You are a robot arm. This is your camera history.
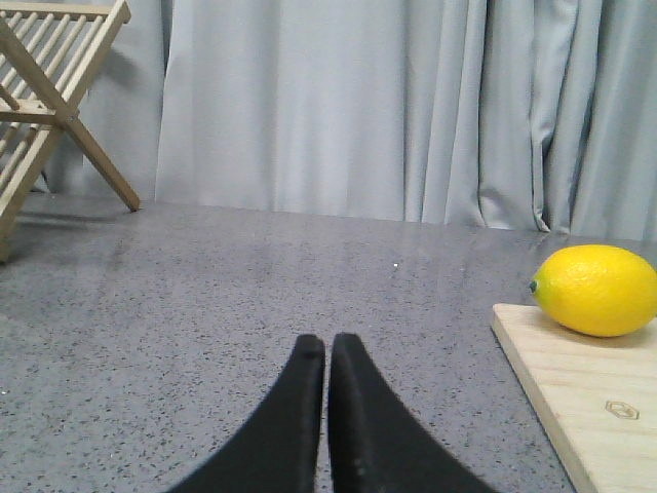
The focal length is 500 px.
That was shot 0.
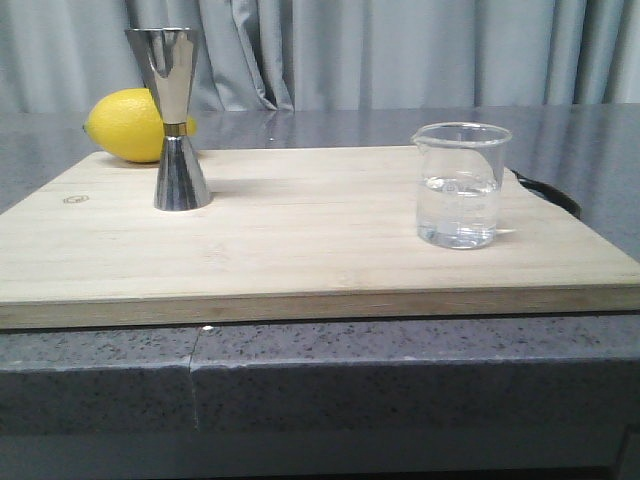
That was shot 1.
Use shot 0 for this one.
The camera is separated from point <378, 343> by 37.8 centimetres.
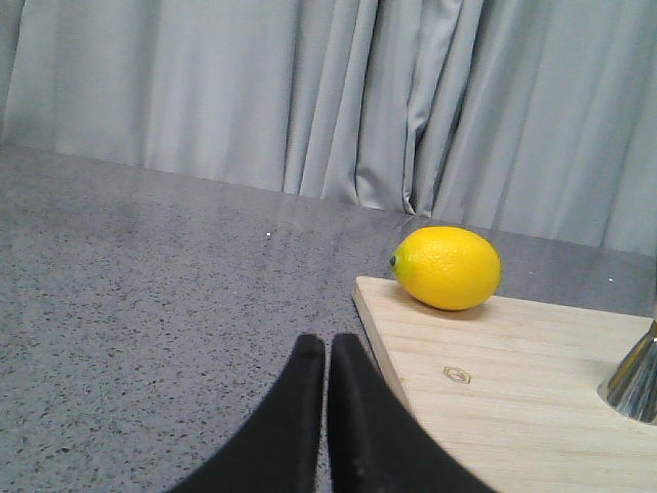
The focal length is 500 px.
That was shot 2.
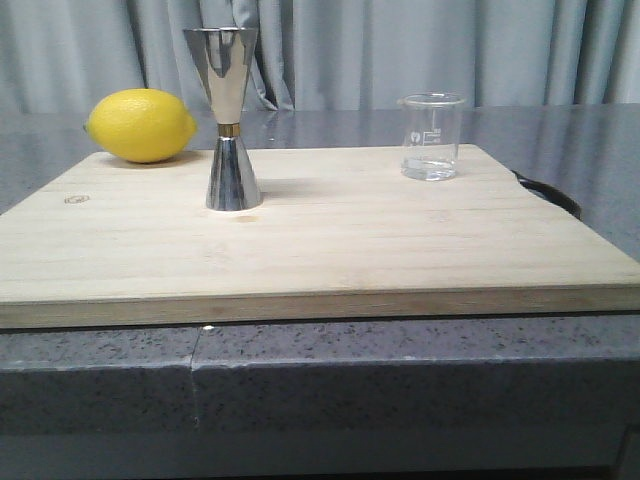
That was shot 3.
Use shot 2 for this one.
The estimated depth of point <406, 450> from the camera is 7.1 centimetres.
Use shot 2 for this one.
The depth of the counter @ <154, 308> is 35.0 centimetres.
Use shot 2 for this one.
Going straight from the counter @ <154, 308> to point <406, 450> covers 30.9 centimetres.
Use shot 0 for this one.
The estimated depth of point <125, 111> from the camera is 73.2 centimetres.
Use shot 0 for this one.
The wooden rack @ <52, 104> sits 51.9 centimetres from the camera.
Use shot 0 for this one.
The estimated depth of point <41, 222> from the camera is 62.8 centimetres.
